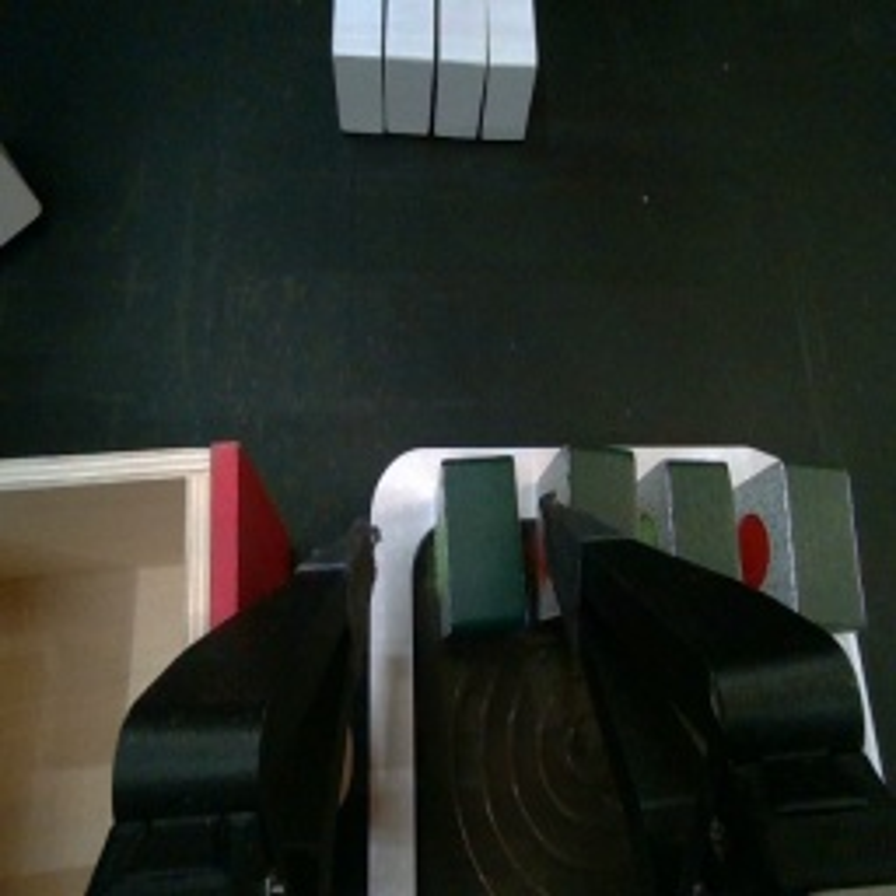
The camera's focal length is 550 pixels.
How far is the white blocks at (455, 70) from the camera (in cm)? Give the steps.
True size: about 8.8 cm
Edges: (334, 70), (537, 70)
Size in the image = 537 - 334 = 203 px
Depth = focal length * true size / size in the image = 550 * 8.8 / 203 = 23.8 cm
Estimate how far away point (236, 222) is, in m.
0.24
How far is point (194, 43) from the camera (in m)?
0.26
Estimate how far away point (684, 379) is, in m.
0.25
